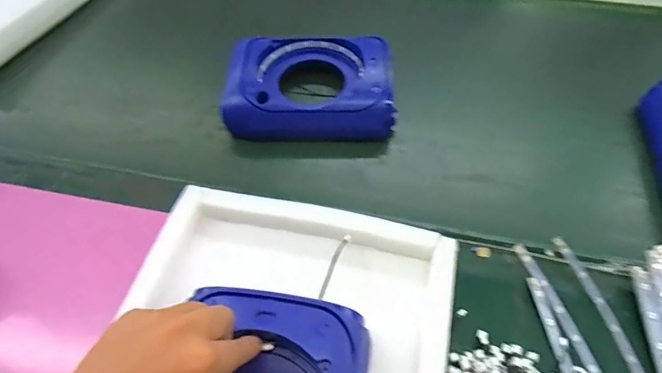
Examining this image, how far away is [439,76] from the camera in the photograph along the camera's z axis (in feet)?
3.216

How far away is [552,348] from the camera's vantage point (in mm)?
409

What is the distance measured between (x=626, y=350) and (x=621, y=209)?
23.0 centimetres

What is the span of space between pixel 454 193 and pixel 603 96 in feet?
1.900

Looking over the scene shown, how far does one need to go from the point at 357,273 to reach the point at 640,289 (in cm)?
27.9

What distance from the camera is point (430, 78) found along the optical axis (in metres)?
0.984

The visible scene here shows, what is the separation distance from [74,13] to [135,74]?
151mm

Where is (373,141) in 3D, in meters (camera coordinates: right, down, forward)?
(0.056, -0.060, 0.590)

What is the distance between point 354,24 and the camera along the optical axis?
908mm

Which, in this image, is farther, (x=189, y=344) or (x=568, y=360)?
(x=568, y=360)

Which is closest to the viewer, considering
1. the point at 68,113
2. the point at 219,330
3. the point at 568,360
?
the point at 219,330

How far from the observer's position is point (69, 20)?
2.533 ft

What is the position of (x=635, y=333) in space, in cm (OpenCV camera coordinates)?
(29.4, 14.2, 42.9)

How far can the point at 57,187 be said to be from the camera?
0.552m

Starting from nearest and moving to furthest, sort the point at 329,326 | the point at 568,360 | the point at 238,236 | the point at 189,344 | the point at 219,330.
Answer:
the point at 189,344
the point at 219,330
the point at 329,326
the point at 568,360
the point at 238,236

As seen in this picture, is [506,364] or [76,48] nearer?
[506,364]

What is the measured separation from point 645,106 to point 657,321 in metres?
0.318

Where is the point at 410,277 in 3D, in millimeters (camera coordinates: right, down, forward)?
(78, 89, 433)

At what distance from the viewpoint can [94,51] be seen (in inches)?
30.84

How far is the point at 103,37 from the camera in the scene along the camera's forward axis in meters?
0.797

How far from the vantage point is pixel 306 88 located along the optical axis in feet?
2.196

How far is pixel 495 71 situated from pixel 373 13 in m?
0.292

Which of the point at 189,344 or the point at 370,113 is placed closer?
the point at 189,344
